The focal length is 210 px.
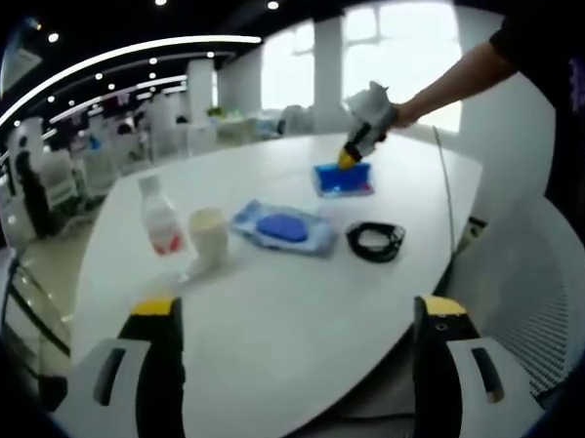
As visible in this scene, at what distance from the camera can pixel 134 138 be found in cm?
183.2

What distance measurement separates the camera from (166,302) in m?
0.088

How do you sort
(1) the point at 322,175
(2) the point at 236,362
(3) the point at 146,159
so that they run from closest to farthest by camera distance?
(2) the point at 236,362, (1) the point at 322,175, (3) the point at 146,159

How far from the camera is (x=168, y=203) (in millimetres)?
250

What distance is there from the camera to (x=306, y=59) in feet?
9.544

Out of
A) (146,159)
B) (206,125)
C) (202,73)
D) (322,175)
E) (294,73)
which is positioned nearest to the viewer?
(322,175)

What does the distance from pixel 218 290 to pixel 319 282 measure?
0.153m

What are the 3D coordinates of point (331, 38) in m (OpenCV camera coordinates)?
(0.600, -2.810, 2.270)

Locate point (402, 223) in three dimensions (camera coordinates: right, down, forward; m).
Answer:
(0.254, 0.012, 0.431)

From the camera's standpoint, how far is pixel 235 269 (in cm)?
32.4

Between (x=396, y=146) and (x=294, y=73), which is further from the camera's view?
(x=294, y=73)

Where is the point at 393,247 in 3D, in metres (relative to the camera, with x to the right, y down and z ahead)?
(0.180, 0.052, 0.339)

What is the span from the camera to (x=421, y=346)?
0.064m

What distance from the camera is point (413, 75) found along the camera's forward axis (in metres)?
1.721

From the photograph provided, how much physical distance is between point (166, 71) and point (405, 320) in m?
6.668

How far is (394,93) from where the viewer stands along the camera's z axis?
2043mm

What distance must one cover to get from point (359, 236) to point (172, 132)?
7.304 feet

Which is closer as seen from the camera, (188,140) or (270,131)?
(188,140)

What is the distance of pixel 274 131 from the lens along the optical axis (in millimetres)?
2833

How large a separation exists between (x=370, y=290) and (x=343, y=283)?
0.143 ft

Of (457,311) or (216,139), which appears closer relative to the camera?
(457,311)

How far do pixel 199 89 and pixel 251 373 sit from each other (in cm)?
610.2

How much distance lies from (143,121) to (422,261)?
3.062m
